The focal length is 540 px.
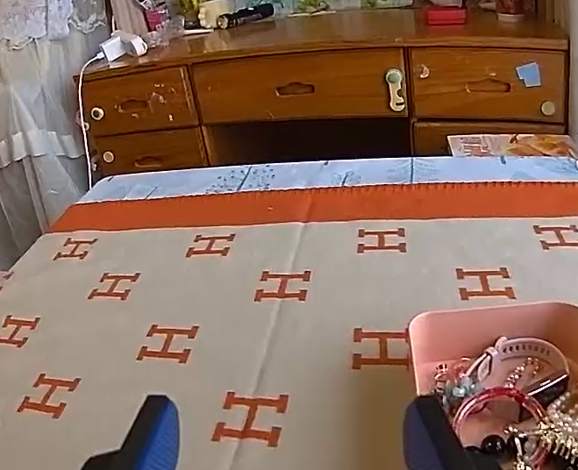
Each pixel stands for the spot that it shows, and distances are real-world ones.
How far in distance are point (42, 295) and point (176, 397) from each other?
0.786ft

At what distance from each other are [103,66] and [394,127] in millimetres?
759

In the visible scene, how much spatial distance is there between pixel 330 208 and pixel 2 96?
1131 mm

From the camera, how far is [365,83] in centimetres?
110.6

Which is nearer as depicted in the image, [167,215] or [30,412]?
[30,412]

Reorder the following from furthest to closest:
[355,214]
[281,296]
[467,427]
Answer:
[355,214]
[281,296]
[467,427]

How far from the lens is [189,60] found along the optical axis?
118.8cm

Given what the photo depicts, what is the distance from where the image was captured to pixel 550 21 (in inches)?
41.38

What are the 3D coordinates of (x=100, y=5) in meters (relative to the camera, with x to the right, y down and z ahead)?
(-0.561, -0.693, 1.434)

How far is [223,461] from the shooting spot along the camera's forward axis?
316 millimetres

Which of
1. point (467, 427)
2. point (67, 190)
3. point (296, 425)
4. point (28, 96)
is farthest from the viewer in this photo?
point (67, 190)

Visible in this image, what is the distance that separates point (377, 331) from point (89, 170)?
1.268 metres

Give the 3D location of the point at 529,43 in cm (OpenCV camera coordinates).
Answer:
(47.9, -39.0, 95.3)

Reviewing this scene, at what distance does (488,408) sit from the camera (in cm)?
31.1

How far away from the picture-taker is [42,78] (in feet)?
4.358

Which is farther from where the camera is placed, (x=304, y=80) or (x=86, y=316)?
(x=304, y=80)

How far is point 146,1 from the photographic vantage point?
4.900ft

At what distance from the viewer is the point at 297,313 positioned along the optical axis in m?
0.435

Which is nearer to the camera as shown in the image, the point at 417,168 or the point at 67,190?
the point at 417,168

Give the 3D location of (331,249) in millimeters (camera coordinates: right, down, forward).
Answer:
(41, 14, 509)

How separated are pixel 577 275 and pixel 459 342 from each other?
154 mm

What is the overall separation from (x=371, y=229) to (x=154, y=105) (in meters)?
0.905

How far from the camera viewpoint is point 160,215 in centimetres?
63.3
